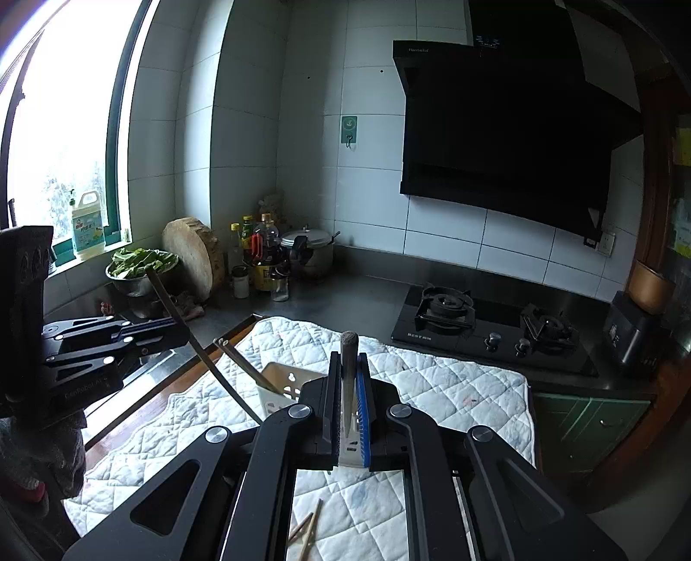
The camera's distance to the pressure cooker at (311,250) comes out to thirty-nine inches.
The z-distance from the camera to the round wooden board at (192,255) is thirty inches.
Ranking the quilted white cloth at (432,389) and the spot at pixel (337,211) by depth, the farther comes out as the spot at pixel (337,211).
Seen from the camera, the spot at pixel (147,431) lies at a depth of fourteen inches.
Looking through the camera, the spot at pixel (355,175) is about forty-two inches away.
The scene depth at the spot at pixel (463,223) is thirty-eight inches.
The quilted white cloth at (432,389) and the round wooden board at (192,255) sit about thirty-one inches from each other.
